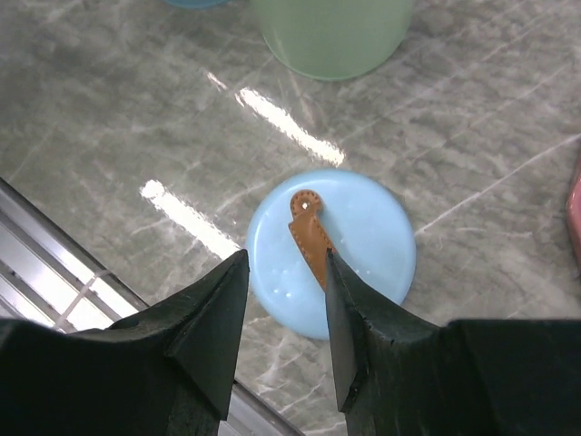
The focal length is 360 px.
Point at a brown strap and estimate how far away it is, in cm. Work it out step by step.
Position in the image: (310, 235)
Edges: (296, 244), (327, 236)
Size in pixels = √((327 − 296)² + (244 − 236)²) = 32 px
Real size ≈ 1.8 cm
Distance from the camera = focal length × real size / size in pixels = 360 × 1.8 / 32 = 20.2 cm
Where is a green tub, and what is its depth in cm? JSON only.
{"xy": [328, 40], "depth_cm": 19.4}
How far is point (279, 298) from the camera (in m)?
0.217
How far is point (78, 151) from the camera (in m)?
0.264
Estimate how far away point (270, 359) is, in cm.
24.0
